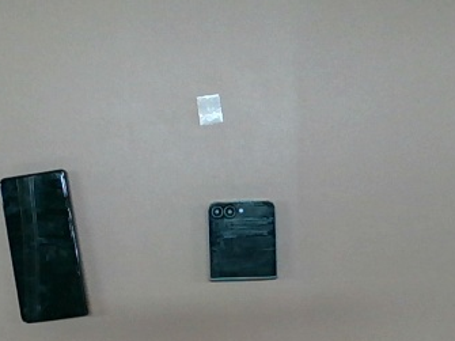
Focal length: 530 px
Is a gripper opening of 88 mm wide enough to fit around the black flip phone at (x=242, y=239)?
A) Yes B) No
A)
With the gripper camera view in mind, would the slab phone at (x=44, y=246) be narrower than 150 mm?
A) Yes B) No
A)
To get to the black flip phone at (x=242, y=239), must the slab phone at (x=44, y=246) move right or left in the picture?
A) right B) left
A)
